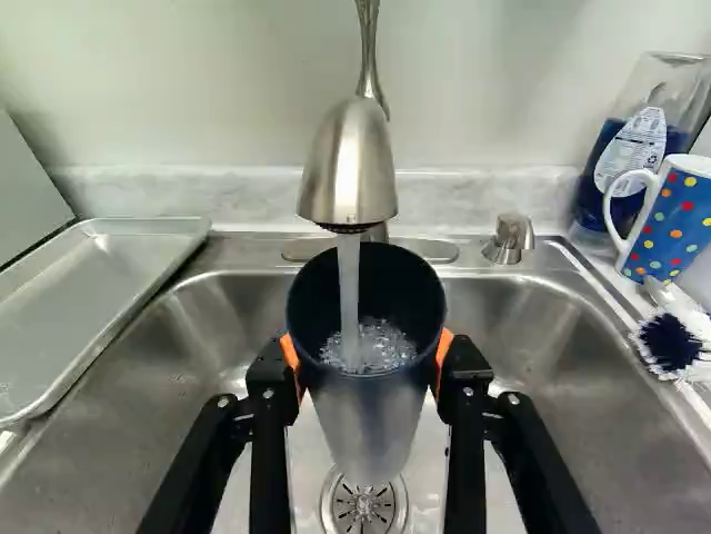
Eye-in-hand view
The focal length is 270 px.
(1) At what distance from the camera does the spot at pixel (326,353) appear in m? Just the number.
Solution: 0.163
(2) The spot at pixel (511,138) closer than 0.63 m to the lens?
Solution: yes
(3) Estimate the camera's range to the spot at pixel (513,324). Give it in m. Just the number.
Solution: 0.376
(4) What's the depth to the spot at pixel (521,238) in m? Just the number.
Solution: 0.353
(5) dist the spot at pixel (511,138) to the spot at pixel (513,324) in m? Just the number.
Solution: 0.275
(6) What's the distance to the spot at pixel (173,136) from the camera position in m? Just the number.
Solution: 0.404
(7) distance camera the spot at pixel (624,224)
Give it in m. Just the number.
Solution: 0.351
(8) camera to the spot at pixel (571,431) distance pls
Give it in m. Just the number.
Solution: 0.312
